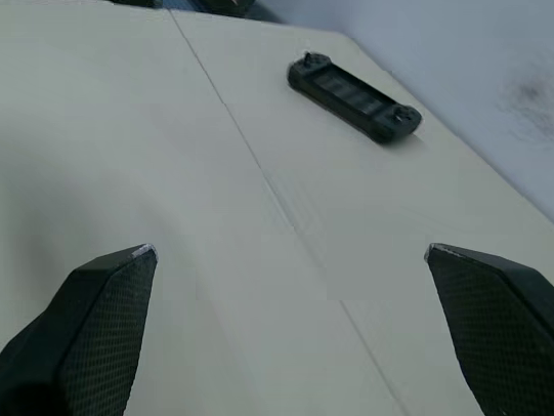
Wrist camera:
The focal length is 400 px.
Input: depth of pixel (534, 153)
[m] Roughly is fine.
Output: 0.60 m
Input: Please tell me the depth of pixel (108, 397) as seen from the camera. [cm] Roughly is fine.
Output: 7 cm
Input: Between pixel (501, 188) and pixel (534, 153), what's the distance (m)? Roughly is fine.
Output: 0.07 m
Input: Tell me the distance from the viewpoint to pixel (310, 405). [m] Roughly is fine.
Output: 0.27 m
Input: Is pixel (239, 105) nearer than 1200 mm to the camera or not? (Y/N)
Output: Y
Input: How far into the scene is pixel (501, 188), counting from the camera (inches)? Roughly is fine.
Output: 24 in
